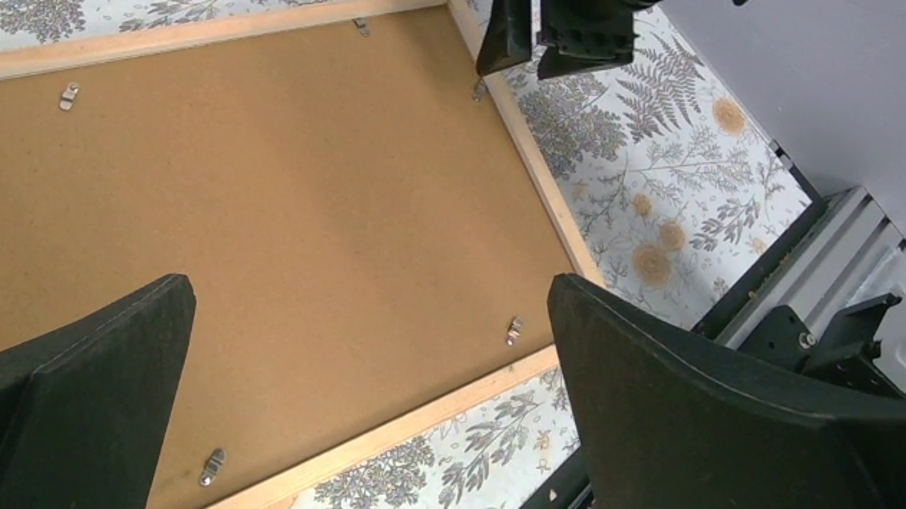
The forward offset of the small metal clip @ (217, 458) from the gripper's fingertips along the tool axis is 1.6 inches.
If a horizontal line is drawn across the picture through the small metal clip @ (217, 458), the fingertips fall above it.
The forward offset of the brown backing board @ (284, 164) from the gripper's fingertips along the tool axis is 9.3 inches.
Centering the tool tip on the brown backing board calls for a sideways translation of 2.8 inches left.
